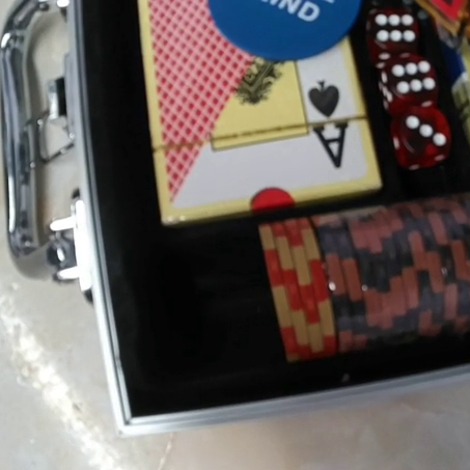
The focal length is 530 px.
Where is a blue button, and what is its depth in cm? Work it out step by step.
Position in the image: (273, 30)
Edge pixels: (220, 30), (348, 30)
Apparent size = 348 - 220 = 128 px
Actual size ≈ 3.9 cm
Depth = focal length × actual size / apparent size = 530 × 3.9 / 128 = 16.1 cm
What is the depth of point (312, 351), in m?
0.135
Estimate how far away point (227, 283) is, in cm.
16.1
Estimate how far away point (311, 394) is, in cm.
13.7
